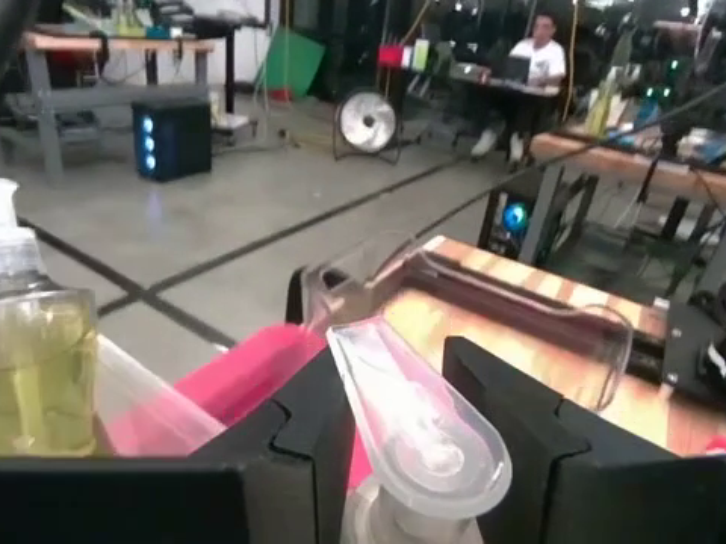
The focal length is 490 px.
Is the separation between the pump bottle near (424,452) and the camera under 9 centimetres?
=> Yes
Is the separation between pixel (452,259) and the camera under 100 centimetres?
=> Yes
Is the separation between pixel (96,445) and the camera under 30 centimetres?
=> Yes
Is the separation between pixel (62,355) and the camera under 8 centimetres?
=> No
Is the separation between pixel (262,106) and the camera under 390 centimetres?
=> No
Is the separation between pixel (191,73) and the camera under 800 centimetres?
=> Yes
